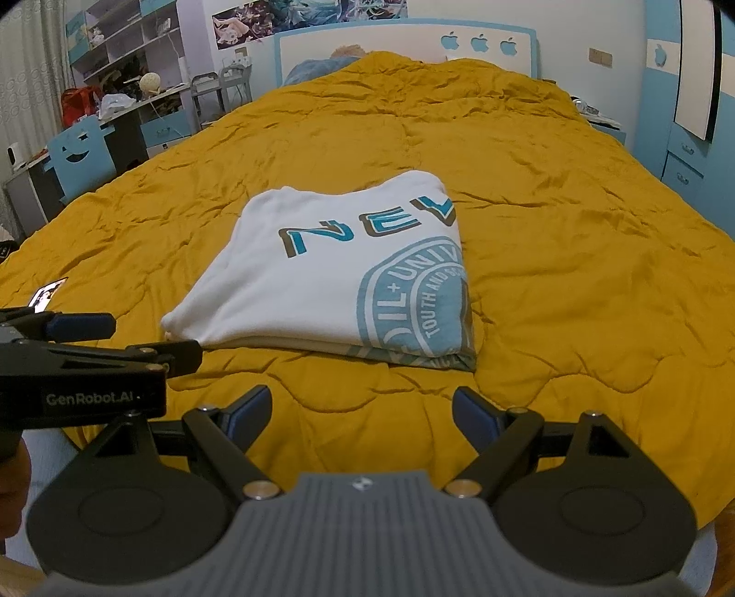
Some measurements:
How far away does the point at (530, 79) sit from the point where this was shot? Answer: about 124.9 centimeters
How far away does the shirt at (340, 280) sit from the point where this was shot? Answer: about 27.4 centimeters
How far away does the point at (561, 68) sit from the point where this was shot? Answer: about 144.0 centimeters
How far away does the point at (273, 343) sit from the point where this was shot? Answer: about 25.3 centimeters
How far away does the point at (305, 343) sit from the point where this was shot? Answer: about 24.9 centimeters
